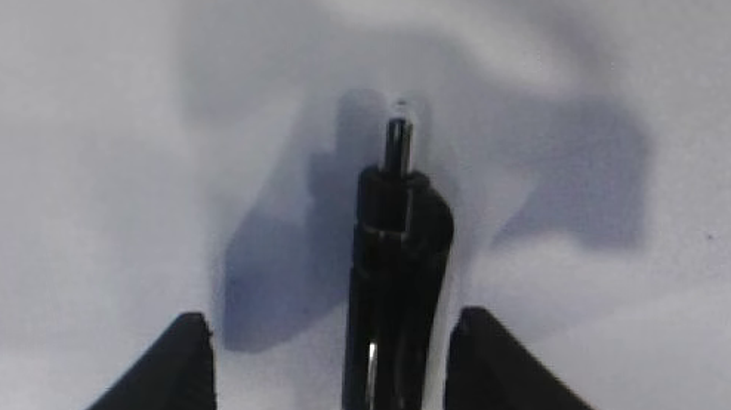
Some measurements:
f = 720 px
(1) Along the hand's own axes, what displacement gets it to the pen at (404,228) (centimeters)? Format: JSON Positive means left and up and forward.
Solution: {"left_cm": -1.3, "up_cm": 1.9, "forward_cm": 0.1}
